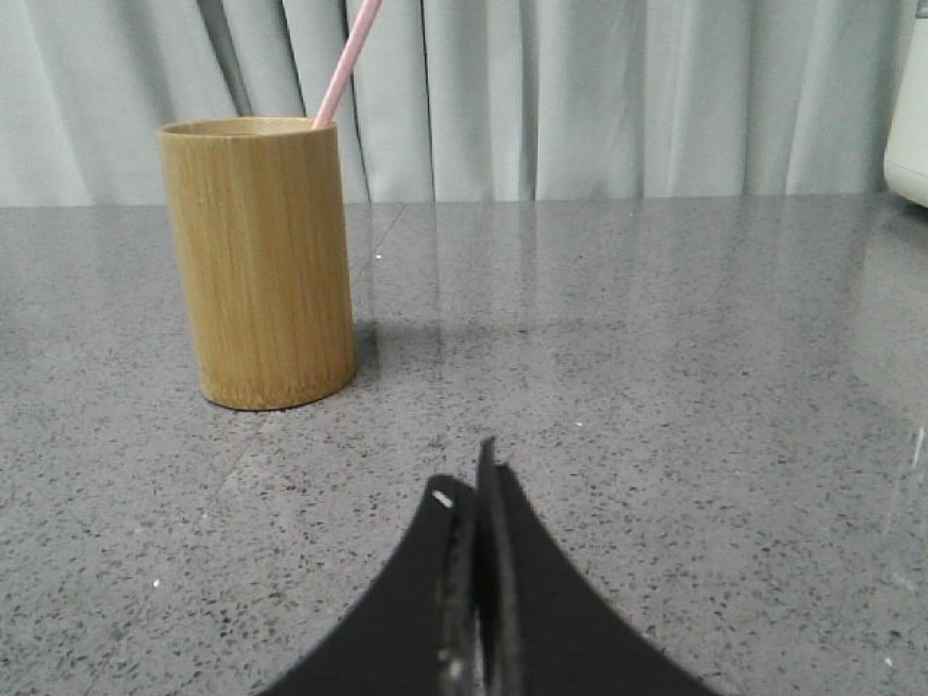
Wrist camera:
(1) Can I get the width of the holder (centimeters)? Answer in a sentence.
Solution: The width across the holder works out to 7.6 cm.
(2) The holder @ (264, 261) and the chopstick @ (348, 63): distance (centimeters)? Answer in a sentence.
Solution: The straight-line distance between the holder and the chopstick is 10.0 cm.
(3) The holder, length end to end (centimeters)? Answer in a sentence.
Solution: A ruler laid along the holder would read about 15.1 cm.
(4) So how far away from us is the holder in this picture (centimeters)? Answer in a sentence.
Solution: The distance from the camera to the holder is 32.1 cm.
